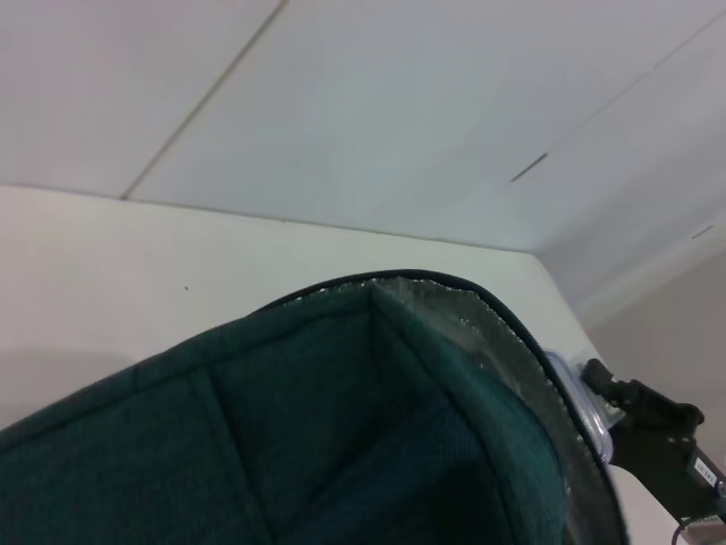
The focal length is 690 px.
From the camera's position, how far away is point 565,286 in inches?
45.02

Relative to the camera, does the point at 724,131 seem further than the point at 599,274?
No

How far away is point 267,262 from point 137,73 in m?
0.186

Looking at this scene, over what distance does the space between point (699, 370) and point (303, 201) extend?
1.172 meters

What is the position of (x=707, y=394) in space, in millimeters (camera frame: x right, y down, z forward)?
(709, 240, 1409)

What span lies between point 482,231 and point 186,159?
0.413 metres

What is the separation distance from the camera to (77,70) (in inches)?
12.95

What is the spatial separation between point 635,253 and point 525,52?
0.748 metres

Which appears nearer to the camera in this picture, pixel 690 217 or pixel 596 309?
pixel 690 217

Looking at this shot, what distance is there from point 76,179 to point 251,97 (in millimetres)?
111

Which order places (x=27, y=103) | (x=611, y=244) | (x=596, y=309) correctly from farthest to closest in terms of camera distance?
1. (x=596, y=309)
2. (x=611, y=244)
3. (x=27, y=103)

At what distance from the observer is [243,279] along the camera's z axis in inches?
18.60

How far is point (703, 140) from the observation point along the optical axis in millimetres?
790

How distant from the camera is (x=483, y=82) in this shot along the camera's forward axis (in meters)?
0.489

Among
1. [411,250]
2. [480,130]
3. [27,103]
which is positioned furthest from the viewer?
[411,250]

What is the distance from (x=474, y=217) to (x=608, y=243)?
0.389 meters

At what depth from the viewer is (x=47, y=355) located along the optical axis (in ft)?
1.099

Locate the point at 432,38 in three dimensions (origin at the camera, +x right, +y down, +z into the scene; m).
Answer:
(0.046, -0.144, 0.421)

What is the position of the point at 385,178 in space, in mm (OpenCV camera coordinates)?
(23, -78, 557)

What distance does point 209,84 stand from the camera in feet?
1.235

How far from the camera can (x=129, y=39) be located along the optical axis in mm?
325

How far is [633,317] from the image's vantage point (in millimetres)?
1467

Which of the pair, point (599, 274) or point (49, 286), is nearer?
point (49, 286)
